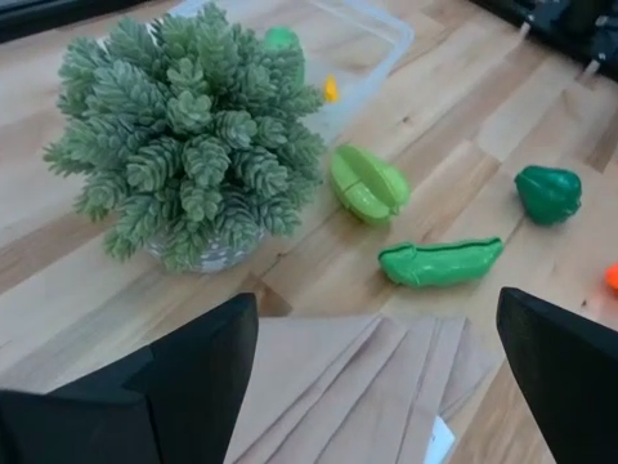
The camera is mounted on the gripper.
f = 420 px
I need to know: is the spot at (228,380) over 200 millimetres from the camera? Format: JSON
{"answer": false}
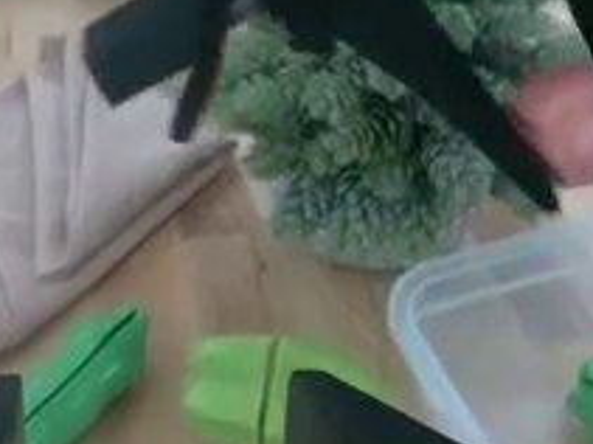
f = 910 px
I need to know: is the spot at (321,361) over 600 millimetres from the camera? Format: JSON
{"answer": false}
